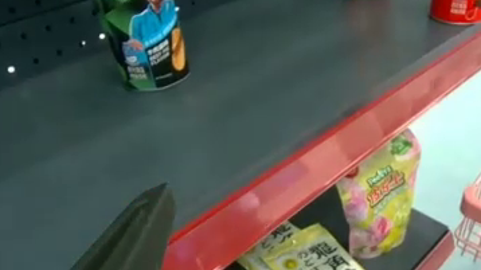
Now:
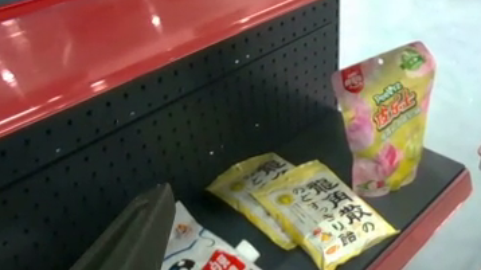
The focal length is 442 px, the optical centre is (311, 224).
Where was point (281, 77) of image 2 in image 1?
hidden
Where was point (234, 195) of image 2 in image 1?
[246, 258]
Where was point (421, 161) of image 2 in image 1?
[409, 225]
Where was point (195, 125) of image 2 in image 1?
hidden
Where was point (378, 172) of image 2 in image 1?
[371, 240]
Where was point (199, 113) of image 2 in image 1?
hidden
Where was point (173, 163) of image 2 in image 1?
hidden
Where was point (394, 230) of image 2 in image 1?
out of view
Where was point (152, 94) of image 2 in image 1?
hidden
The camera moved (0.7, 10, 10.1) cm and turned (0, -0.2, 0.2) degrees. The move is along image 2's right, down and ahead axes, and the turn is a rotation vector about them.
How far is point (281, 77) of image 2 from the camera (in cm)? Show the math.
In image 1: hidden, so can't triangulate
Depth by eye ~ 69.4 cm
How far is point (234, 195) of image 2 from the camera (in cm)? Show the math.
In image 1: (246, 258)
Lens distortion: small
Corrected for the turn = (246, 258) rotated by (0, 0.2, -0.2) degrees = (248, 258)
Shift in y = 258 - 195 = 63 px
Pixels from centre = 258 - 224 = 34 px
Depth = (focal length * move down - pixels from centre * move ahead) / shift = (442 * 10 - 34 * 10.1) / 63 = (4420 - 343.4) / 63 = 4076.6 / 63 = 64.7 cm
